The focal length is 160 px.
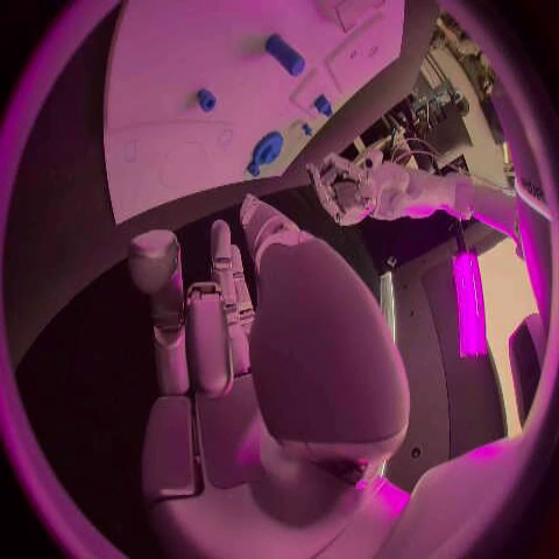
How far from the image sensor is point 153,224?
0.640 feet

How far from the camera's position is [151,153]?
107 millimetres

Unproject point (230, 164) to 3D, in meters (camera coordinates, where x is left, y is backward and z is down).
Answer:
(0.075, -0.223, -0.148)

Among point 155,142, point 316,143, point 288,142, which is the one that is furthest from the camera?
point 316,143

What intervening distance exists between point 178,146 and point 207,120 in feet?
0.125

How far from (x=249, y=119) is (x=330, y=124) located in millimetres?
263

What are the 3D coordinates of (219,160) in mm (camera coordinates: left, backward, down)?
(83, -196, -139)

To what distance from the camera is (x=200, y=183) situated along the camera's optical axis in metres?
0.210

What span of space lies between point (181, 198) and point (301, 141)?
0.893 ft

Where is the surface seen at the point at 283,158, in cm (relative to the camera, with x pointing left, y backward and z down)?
(-1.8, -33.2, -22.8)

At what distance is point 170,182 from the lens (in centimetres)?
16.0

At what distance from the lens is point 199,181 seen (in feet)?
0.667

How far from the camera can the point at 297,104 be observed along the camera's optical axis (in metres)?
0.184

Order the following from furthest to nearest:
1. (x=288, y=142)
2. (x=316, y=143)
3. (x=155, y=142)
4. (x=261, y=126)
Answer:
(x=316, y=143) > (x=288, y=142) > (x=261, y=126) > (x=155, y=142)

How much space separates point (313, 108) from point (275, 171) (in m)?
0.173

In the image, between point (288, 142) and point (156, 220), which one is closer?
point (156, 220)

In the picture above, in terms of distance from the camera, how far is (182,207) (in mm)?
232

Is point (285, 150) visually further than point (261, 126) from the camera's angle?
Yes

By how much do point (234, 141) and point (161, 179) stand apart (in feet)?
0.349

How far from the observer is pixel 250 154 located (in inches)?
9.26

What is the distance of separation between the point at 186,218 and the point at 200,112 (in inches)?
7.64

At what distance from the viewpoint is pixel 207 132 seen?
0.138 metres

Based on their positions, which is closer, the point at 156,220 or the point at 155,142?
the point at 155,142
